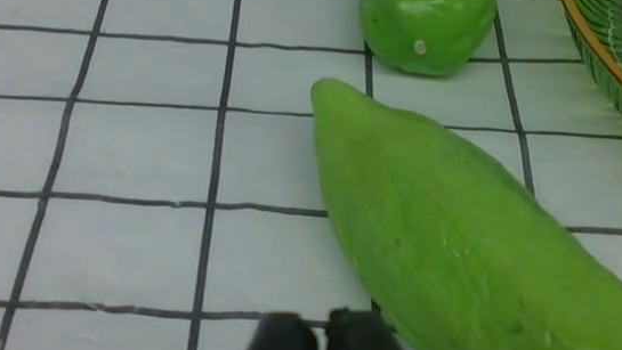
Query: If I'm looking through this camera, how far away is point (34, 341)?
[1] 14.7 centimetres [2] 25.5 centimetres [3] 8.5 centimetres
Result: 2
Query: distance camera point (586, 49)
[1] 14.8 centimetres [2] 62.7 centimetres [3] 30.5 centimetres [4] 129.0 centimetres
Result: 3
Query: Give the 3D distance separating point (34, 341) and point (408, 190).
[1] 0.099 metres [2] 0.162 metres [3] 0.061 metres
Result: 1
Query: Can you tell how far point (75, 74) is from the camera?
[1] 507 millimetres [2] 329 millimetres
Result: 2
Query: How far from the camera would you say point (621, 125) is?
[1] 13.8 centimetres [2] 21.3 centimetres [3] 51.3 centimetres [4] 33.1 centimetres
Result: 4
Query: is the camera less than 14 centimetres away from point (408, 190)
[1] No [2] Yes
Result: 1
